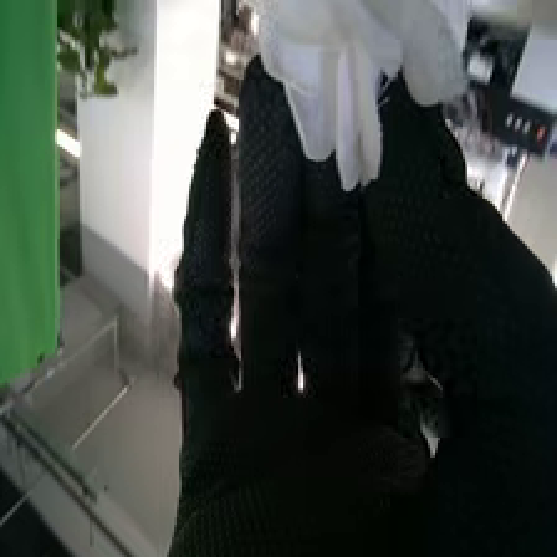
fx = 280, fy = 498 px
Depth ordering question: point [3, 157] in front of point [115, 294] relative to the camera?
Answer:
Yep.
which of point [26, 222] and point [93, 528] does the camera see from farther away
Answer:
Point [93, 528].
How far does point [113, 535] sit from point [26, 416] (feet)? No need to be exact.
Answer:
3 ft.
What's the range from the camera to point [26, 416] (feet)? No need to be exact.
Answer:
7 ft.
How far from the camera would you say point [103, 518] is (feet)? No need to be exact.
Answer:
6 ft.
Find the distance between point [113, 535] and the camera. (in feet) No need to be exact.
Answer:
6 ft.
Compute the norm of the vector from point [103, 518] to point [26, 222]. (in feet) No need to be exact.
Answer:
5 ft.
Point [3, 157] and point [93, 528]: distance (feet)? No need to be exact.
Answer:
5 ft.
